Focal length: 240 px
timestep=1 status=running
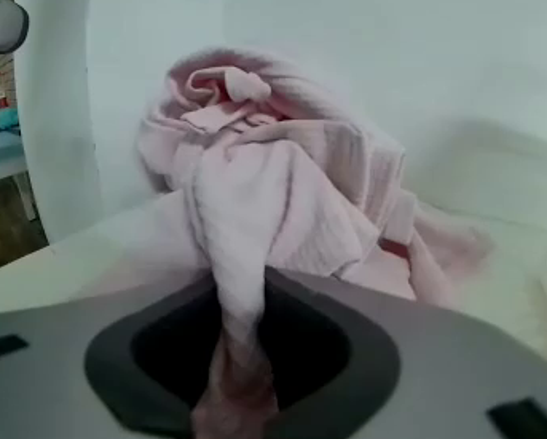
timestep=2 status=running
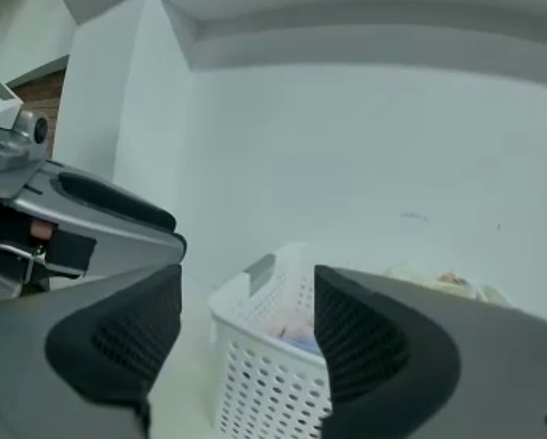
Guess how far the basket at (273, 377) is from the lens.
approx. 21.2 centimetres
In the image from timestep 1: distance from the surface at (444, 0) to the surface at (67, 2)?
approx. 36.7 centimetres
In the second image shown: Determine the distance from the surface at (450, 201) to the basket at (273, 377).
approx. 40.7 centimetres
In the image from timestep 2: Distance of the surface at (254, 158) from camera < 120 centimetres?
yes
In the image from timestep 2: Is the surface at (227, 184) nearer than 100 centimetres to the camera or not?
yes
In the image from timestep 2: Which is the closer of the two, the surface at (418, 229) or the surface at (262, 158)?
the surface at (418, 229)
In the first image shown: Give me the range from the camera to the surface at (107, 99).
approx. 16.3 centimetres
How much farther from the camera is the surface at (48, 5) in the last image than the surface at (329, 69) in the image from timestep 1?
39.5 centimetres
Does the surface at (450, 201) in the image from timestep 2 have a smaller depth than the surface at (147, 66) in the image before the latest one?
no
